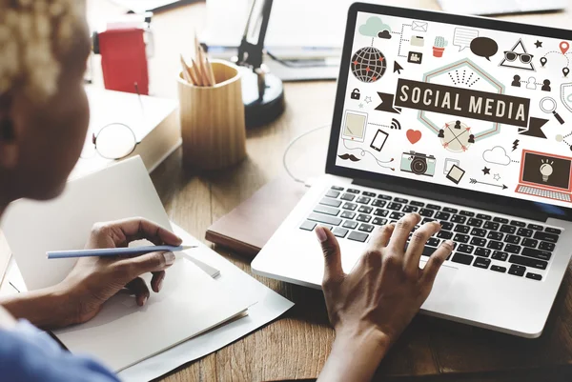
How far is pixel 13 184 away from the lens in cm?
55

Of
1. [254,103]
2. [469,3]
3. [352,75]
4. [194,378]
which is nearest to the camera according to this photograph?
[194,378]

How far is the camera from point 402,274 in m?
0.81

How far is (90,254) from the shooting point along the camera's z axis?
822mm

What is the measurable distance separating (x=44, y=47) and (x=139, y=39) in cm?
85

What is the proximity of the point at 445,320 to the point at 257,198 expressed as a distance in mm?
375

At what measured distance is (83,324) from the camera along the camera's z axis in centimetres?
80

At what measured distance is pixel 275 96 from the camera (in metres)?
1.32

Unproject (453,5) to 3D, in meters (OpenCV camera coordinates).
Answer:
(0.43, -0.48, 1.66)

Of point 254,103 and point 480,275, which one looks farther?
point 254,103

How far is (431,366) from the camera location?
2.50 feet

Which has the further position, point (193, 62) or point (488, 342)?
point (193, 62)

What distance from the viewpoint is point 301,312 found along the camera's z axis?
0.84m

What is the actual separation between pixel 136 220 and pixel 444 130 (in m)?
0.48

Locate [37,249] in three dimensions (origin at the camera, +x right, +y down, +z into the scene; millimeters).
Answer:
(-328, 77, 851)

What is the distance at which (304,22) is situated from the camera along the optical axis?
155 centimetres

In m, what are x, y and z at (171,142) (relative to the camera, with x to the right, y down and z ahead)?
(-0.22, -0.09, 1.21)

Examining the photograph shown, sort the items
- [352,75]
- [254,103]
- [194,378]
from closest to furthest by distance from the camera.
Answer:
[194,378]
[352,75]
[254,103]

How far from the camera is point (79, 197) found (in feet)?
2.99

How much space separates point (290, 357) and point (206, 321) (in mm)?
118

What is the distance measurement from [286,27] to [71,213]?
0.82 meters

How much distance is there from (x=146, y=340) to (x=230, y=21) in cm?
89

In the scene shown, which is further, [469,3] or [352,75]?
[469,3]
